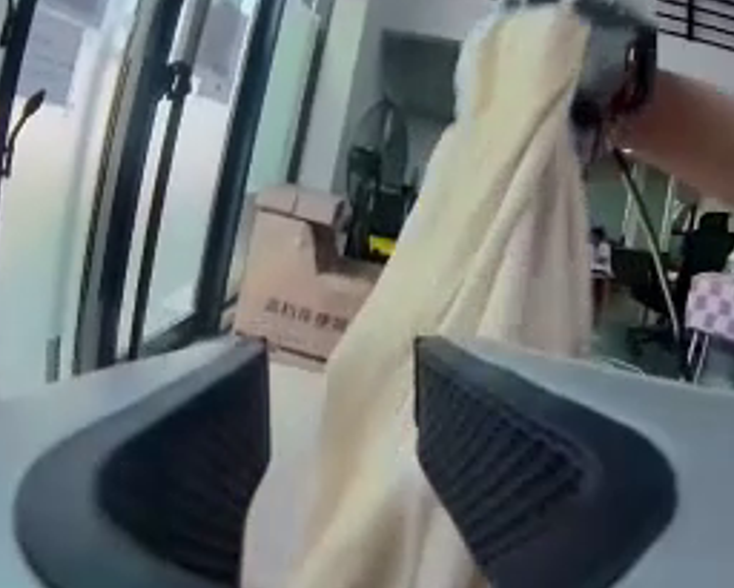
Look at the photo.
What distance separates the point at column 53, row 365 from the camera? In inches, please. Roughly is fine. ~46 inches
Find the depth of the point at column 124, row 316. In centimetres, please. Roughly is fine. ~138 centimetres
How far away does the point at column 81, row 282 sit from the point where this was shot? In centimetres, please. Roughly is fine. ~118 centimetres
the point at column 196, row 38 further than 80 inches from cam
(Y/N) N
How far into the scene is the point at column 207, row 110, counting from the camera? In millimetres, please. ~1550 millimetres
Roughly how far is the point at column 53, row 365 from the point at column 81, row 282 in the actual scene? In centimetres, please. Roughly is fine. ~26 centimetres
